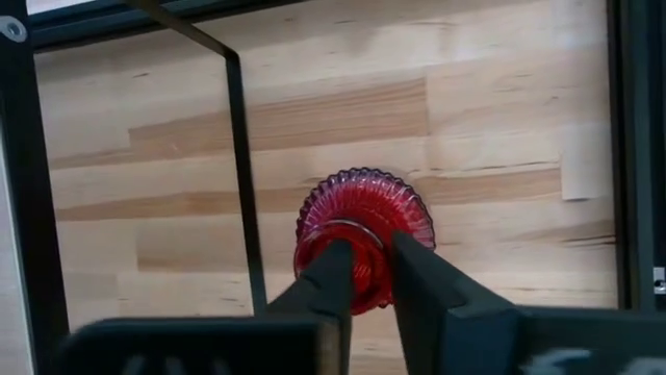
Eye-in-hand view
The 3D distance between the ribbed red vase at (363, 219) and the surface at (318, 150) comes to 5 inches.
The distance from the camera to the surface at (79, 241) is 11 inches.
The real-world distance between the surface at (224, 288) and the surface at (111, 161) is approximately 5 inches.
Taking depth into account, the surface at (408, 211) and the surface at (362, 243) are 1 inch apart.
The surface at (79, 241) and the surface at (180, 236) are 4 inches apart.
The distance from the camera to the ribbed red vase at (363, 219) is 4 inches.
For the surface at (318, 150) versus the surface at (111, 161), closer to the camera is the surface at (318, 150).
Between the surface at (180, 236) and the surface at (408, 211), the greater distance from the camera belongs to the surface at (180, 236).
